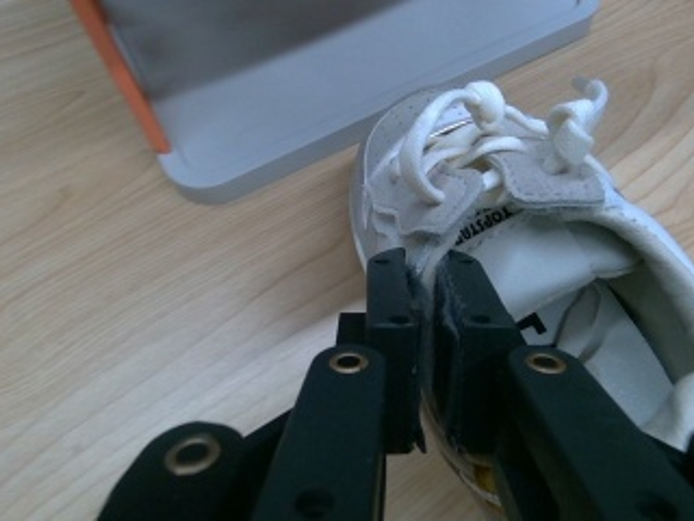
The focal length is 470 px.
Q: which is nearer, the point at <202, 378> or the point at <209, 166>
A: point at <202, 378>
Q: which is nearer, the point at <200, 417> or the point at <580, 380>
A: point at <580, 380>
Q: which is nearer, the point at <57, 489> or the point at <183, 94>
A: point at <57, 489>
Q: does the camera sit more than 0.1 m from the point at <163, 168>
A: Yep
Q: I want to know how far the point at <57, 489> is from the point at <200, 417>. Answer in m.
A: 0.051
